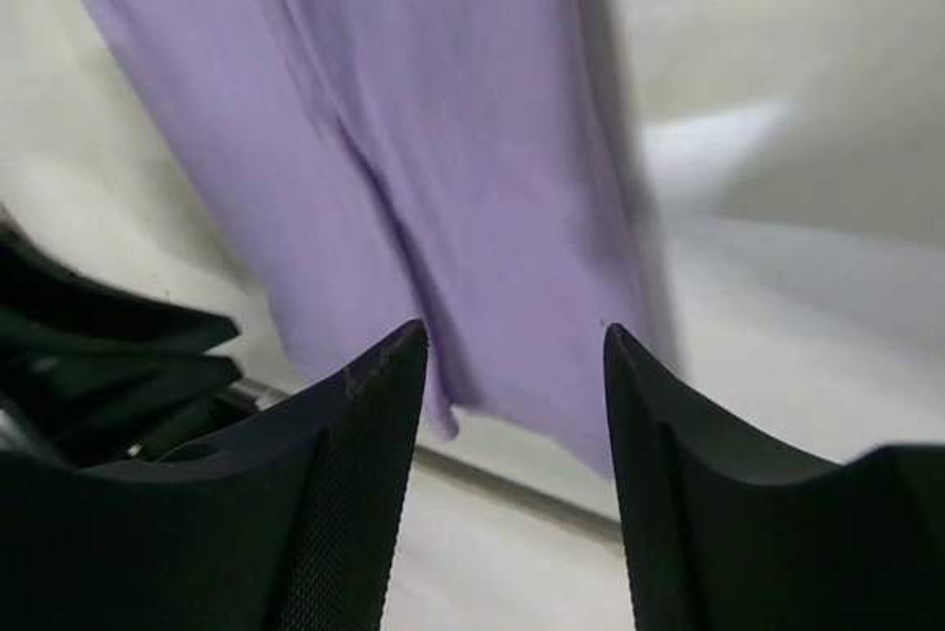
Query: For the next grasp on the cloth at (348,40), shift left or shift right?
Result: left
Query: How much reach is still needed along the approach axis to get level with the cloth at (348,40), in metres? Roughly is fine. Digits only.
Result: 0.09
